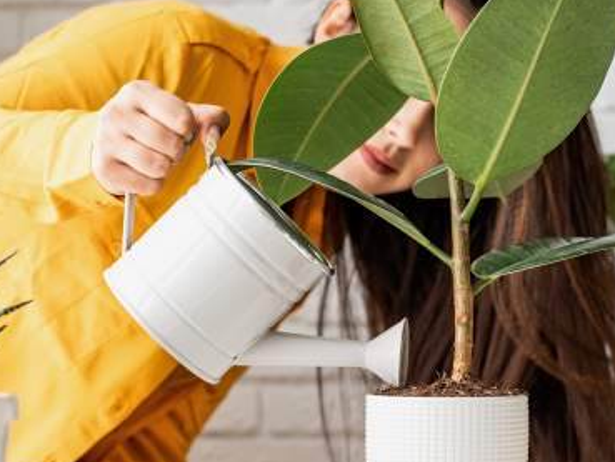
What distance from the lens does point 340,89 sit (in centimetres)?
95

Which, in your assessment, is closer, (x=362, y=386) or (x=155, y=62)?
(x=155, y=62)

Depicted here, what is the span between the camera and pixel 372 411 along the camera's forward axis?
33.5 inches

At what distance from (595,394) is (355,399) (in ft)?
2.12

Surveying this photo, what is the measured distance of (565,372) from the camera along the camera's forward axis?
1490 mm

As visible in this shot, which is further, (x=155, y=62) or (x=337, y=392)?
(x=337, y=392)

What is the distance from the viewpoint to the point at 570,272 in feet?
4.77

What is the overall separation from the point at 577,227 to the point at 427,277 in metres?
0.24

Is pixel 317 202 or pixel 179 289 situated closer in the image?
pixel 179 289

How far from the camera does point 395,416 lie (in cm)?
83

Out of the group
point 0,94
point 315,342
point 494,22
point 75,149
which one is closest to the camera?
point 494,22

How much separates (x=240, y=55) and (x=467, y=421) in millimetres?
812

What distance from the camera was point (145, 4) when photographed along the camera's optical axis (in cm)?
151

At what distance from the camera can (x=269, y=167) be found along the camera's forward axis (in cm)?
91

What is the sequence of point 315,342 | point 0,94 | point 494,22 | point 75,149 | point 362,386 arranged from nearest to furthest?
point 494,22 < point 315,342 < point 75,149 < point 0,94 < point 362,386

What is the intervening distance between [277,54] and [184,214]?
79 cm

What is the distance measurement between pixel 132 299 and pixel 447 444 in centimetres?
24

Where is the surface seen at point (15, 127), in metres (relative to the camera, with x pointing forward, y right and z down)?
(1.18, -0.27, -0.10)

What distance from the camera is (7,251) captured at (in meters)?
1.48

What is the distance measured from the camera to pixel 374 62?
0.91 meters

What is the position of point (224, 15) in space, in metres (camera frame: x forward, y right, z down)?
(2.15, -0.14, -0.37)

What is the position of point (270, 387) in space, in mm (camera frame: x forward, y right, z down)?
(2122, -63, 271)

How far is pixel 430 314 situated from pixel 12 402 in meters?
1.09
